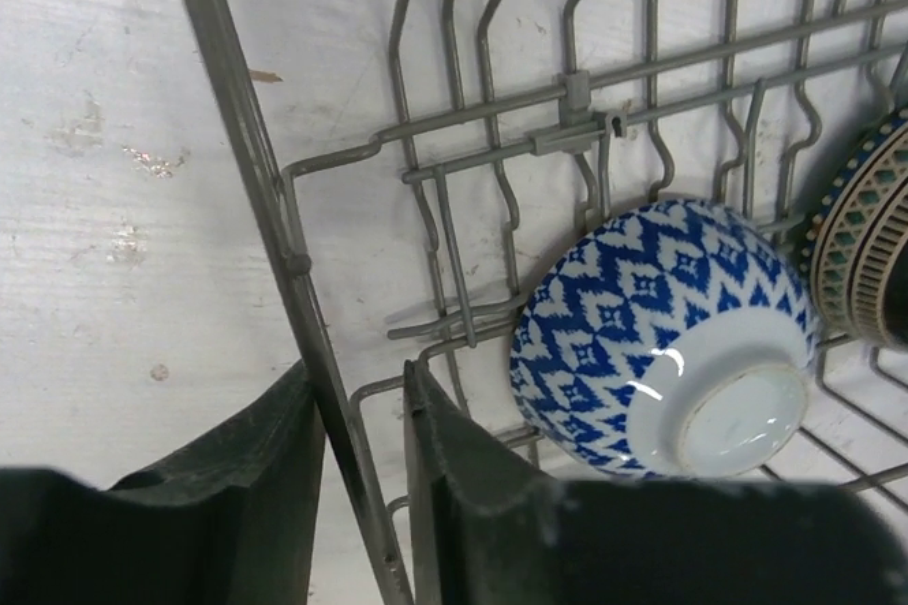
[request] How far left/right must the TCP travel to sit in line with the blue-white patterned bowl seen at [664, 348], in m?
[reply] 0.092 to the right
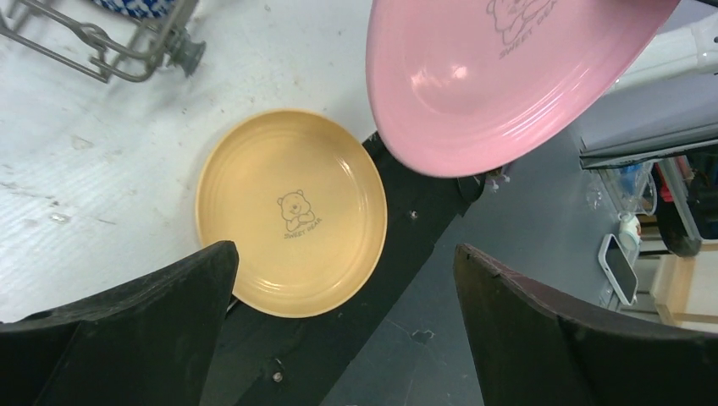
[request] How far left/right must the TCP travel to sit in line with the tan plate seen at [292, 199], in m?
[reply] 0.062 to the left
